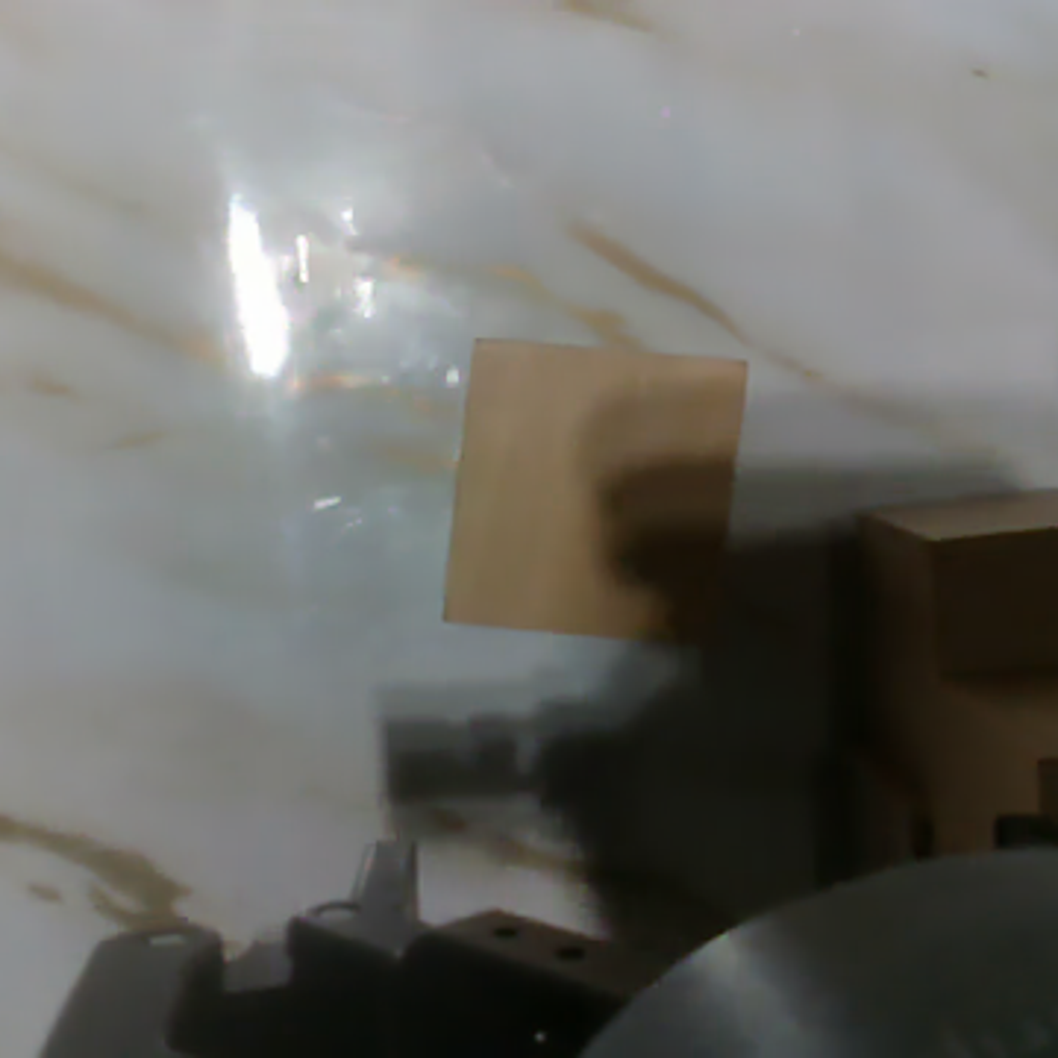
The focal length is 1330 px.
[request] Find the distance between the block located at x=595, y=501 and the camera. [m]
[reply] 0.274 m.
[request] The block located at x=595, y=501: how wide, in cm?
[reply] 5.6 cm.
